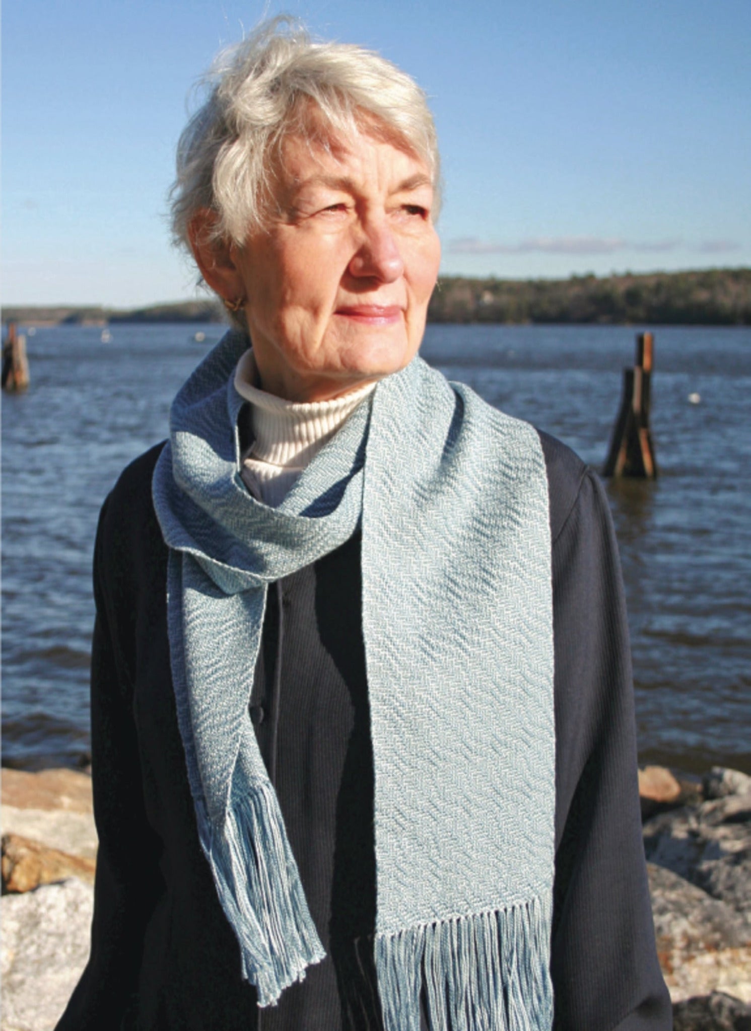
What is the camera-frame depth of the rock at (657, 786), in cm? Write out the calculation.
Edge pixels: (638, 786), (680, 786)
Physical size across the view ≈ 26.2 cm
Apparent size = 680 - 638 = 42 px
Focal length ≈ 1000 px
Distance = focal length · physical size / apparent size = 1000 · 26.2 / 42 = 623.8 cm
